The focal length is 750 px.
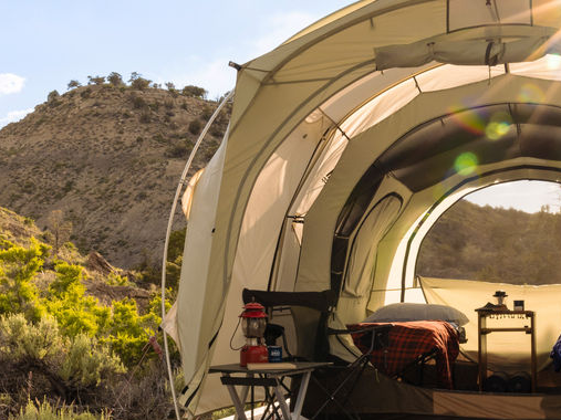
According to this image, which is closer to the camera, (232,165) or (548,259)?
(232,165)

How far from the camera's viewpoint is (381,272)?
6309 mm

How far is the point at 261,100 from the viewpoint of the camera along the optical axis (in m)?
4.57

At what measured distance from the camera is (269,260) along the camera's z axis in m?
5.36

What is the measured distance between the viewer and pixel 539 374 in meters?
5.38

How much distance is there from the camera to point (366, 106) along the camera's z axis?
5.64 m

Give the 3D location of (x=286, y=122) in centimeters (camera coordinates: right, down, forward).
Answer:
(5, -52, 462)

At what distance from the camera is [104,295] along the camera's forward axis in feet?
51.7

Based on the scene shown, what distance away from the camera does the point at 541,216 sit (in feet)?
20.3

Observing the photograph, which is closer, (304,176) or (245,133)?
(245,133)

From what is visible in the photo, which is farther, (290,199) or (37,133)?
(37,133)

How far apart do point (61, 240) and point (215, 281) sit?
21796 millimetres

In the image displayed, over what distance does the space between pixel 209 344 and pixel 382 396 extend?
136cm

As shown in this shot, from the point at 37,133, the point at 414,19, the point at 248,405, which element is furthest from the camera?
the point at 37,133

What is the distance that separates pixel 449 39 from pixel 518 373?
2.61 metres

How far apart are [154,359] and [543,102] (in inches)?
194

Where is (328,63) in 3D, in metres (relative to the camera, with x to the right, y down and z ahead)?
(0.29, -0.84, 4.50)

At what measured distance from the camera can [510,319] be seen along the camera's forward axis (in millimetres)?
5813

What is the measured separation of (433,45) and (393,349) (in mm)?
2084

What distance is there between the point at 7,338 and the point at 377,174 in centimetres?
446

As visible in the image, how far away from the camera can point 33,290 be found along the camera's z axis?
8.99m

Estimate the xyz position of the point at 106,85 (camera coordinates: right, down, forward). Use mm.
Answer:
(-9317, -6617, 43442)

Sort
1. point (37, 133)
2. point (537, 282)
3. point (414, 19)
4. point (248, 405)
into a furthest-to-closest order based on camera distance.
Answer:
1. point (37, 133)
2. point (537, 282)
3. point (248, 405)
4. point (414, 19)
